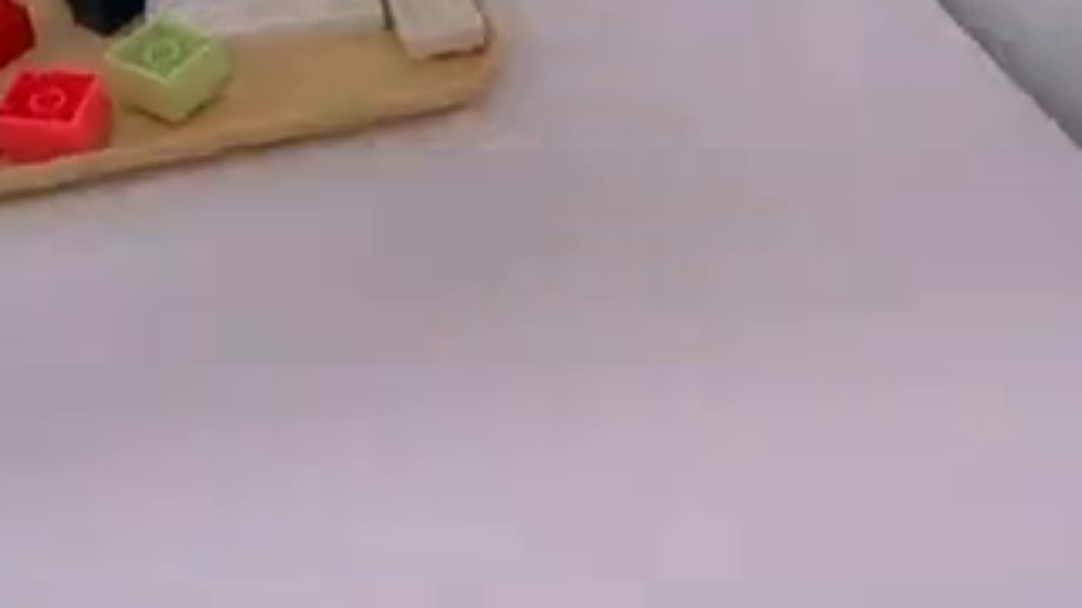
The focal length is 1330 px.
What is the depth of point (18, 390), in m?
0.420
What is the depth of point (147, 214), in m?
0.478
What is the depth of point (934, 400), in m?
0.417
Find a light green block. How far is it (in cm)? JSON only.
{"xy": [167, 69], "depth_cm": 50.0}
